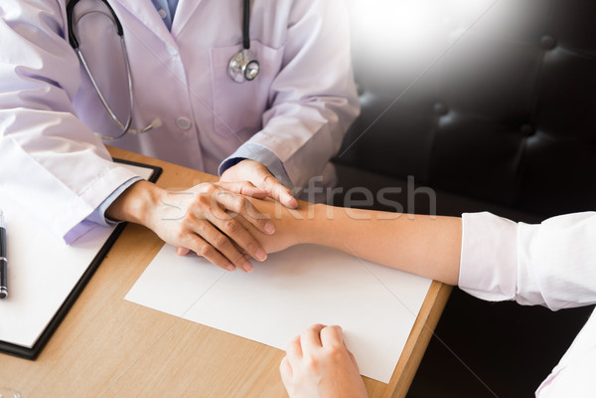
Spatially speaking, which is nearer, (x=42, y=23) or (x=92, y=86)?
(x=42, y=23)

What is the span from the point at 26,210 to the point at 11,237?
2.2 inches

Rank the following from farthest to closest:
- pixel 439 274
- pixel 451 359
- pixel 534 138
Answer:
pixel 534 138, pixel 451 359, pixel 439 274

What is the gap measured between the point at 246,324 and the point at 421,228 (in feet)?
0.98

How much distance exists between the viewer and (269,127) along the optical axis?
1.08 m

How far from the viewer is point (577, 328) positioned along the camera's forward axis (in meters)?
1.04

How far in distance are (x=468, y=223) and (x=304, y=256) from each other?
0.25 metres

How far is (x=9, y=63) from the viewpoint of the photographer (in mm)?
902

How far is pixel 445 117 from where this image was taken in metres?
1.28

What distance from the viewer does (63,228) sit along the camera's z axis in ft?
2.71

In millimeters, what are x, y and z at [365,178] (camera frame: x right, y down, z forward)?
(175, -53, 1461)

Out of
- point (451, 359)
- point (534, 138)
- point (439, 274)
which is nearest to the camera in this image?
point (439, 274)

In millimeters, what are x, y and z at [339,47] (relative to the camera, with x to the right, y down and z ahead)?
(84, -308, 1136)

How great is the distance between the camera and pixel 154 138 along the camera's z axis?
1170 millimetres

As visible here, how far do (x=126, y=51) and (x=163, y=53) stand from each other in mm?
66

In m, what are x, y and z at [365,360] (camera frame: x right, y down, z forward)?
(0.08, 0.20, 0.70)

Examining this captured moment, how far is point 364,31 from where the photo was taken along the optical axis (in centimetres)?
127

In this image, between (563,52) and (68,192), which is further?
(563,52)

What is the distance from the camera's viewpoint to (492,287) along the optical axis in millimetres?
790

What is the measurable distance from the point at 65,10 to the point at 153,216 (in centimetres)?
40

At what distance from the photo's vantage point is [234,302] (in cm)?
77

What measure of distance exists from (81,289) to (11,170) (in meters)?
0.23
